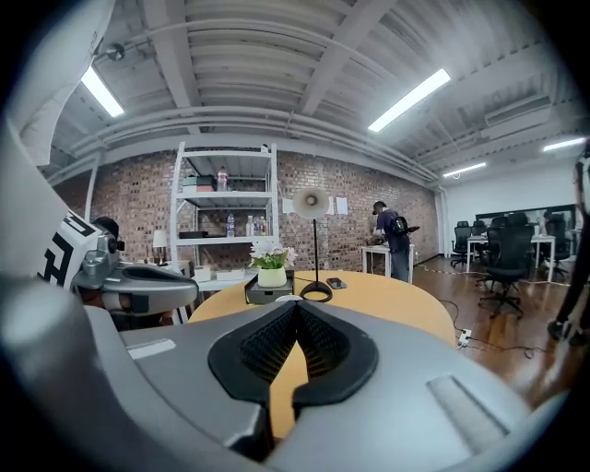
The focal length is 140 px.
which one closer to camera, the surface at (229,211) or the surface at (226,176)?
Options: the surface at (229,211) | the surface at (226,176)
the surface at (226,176)
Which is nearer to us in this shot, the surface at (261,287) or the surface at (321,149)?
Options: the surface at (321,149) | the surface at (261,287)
the surface at (261,287)
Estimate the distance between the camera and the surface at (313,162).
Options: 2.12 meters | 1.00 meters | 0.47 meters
2.12 meters
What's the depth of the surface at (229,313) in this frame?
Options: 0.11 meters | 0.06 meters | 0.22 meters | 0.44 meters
0.44 meters
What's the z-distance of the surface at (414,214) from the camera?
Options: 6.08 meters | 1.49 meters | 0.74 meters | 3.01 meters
3.01 meters
